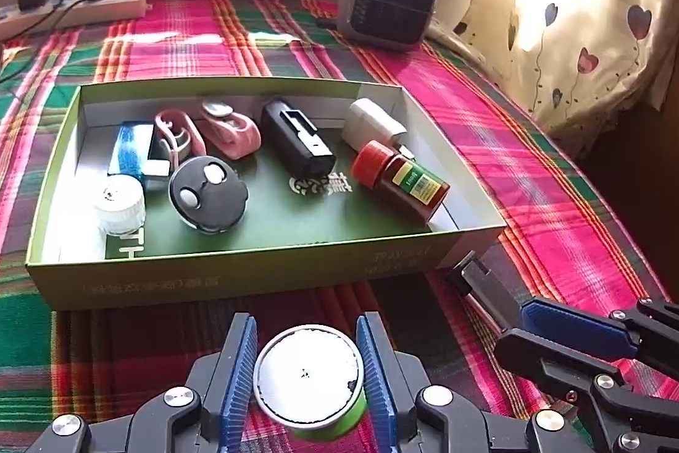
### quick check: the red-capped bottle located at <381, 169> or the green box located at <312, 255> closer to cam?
the green box

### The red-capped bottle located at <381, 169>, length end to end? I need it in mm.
57 mm

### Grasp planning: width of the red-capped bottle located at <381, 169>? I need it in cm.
2.8 cm

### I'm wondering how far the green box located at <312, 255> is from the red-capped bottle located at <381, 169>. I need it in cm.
8.6 cm

